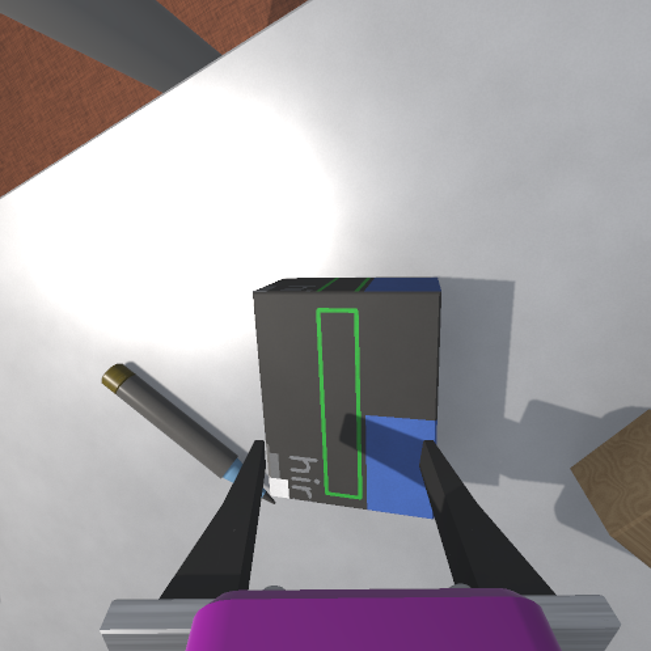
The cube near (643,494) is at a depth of 13 centimetres.
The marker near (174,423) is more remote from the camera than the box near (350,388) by 6 centimetres.
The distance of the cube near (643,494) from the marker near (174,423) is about 20 centimetres.
